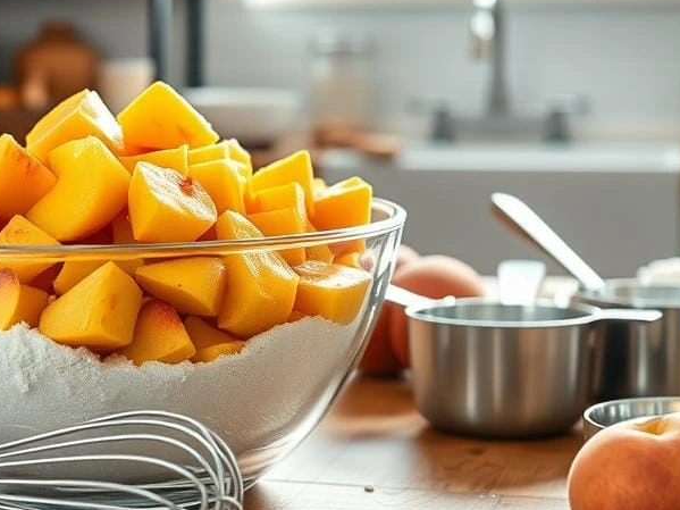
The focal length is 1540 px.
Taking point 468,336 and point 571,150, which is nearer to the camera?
point 468,336

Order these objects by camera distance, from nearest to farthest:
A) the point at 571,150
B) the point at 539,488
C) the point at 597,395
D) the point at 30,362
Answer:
the point at 30,362 < the point at 539,488 < the point at 597,395 < the point at 571,150

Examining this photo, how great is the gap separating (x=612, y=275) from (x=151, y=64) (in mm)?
1124

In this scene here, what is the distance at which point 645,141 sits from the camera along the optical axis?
3589 mm

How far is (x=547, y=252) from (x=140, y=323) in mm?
442

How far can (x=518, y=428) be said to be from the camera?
102 cm

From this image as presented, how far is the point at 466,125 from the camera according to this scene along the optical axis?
11.5 ft

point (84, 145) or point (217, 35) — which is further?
point (217, 35)

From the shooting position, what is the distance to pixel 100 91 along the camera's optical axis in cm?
337

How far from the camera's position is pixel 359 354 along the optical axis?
2.95ft

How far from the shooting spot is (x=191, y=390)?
2.57ft

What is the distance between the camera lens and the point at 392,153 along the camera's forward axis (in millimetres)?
3021

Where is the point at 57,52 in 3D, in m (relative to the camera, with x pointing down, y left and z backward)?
(-0.46, 0.65, -3.50)

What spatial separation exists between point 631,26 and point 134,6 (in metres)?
1.19

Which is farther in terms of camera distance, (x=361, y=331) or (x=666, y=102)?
(x=666, y=102)

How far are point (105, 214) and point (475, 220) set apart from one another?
2.19 meters

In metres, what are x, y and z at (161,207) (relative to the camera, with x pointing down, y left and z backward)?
(-0.02, 0.09, -0.76)

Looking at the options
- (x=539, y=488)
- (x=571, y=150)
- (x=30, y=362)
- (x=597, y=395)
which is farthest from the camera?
(x=571, y=150)

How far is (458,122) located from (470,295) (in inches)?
90.7

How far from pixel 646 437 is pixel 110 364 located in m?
0.26

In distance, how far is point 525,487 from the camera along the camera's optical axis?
911mm

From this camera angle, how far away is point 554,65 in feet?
11.9

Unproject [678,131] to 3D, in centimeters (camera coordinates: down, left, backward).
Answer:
(-29, -78, -358)
